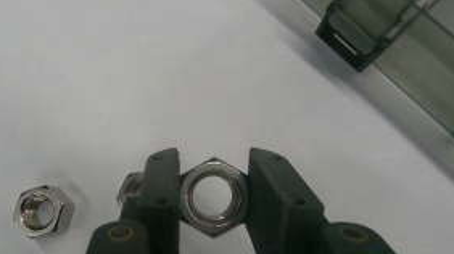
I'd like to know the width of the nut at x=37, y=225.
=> Just about 0.025 m.
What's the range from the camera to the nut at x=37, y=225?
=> About 0.151 m.
